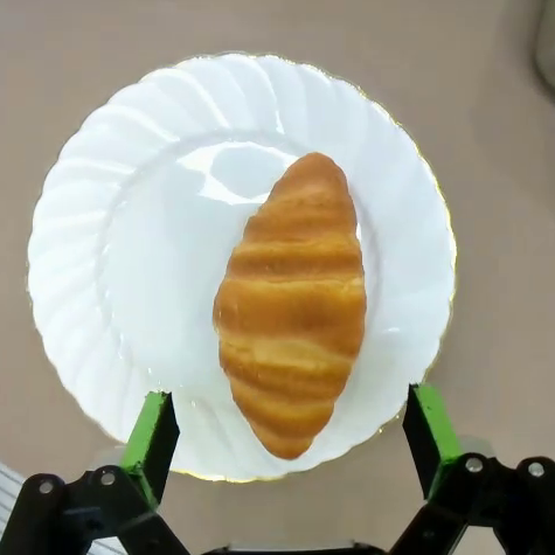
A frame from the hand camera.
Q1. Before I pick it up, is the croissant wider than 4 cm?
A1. Yes

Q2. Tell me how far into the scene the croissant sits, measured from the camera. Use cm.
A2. I'd say 16.8 cm.

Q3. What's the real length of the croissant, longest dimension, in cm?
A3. My estimate is 12.7 cm.

